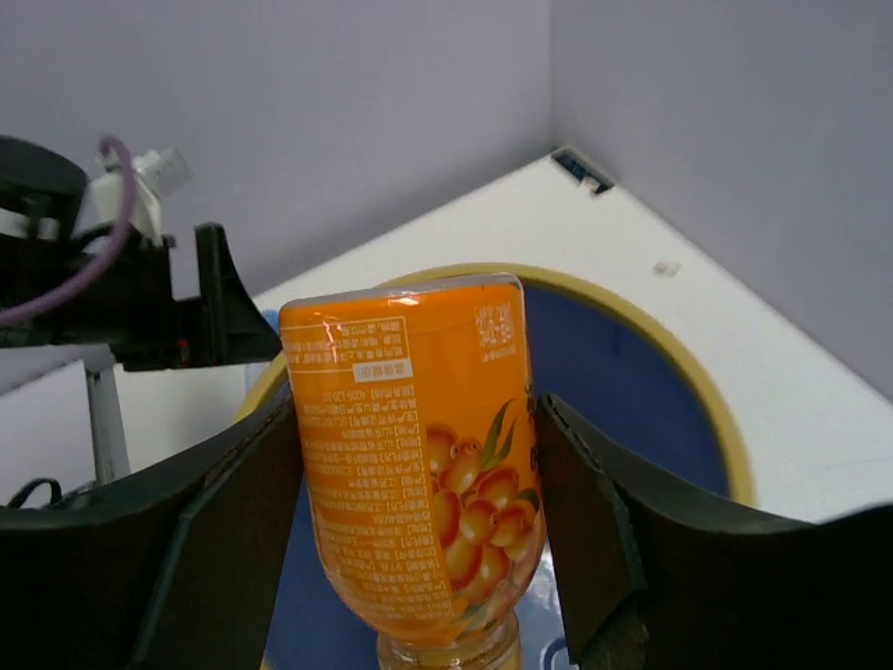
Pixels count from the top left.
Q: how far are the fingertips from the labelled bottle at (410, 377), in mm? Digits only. 37
